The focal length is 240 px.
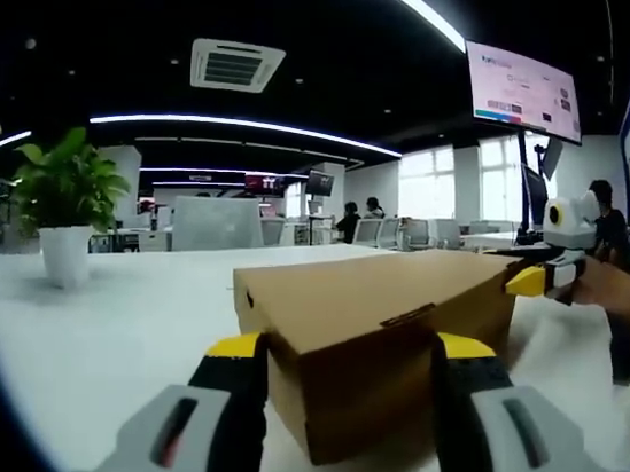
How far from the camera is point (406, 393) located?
11.0cm

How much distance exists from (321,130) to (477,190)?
3475 millimetres

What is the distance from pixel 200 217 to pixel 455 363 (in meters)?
1.176

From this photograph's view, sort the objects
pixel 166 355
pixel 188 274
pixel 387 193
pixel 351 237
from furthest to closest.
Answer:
pixel 387 193, pixel 351 237, pixel 188 274, pixel 166 355

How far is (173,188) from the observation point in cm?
516.6

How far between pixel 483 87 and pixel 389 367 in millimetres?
995

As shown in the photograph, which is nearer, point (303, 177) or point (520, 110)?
point (520, 110)

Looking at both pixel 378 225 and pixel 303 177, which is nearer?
pixel 378 225

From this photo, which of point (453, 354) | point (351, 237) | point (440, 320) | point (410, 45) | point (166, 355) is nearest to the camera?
point (453, 354)

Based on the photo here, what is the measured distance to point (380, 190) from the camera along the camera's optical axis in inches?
222.72

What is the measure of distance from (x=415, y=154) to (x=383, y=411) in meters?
6.100

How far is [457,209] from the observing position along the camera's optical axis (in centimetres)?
451.1

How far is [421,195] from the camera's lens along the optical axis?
5234mm

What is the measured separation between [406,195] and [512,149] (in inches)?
110.88

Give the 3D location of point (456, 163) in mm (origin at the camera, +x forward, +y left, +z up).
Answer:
(4496, -3070, 1623)

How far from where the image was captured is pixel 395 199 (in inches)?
214.39

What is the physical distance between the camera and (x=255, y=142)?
509.0 cm

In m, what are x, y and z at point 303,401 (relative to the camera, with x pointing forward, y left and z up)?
(0.080, 0.007, -0.066)

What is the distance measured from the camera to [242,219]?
46.49 inches

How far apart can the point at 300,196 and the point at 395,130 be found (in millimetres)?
2643

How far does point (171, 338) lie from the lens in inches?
9.53

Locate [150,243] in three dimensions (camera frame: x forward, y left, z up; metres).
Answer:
(2.459, 2.022, -0.096)

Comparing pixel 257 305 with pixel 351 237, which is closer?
pixel 257 305
